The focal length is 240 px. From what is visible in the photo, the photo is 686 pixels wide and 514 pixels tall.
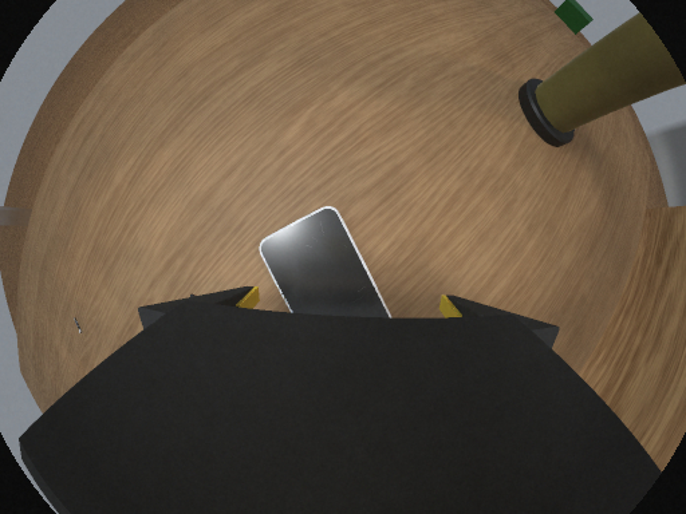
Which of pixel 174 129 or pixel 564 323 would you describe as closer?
pixel 174 129

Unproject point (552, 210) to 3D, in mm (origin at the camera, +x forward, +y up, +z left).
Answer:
(190, 51, -232)

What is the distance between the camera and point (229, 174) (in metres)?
0.181

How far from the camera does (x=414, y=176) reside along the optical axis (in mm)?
185

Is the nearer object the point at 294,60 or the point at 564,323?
the point at 294,60

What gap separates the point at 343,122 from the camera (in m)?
0.182

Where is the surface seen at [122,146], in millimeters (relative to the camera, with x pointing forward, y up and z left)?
(174, 130, 259)

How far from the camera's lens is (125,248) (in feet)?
0.591

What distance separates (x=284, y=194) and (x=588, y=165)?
1.308ft

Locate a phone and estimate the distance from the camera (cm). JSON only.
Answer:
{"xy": [322, 268], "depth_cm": 17.8}

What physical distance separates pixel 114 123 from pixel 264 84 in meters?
0.220

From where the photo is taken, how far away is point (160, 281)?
0.601ft

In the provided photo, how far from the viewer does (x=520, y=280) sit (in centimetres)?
19.2

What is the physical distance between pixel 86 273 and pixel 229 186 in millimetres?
246

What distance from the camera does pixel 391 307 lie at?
0.621ft

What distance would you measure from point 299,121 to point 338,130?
0.035 meters

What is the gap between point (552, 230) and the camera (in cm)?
19.1
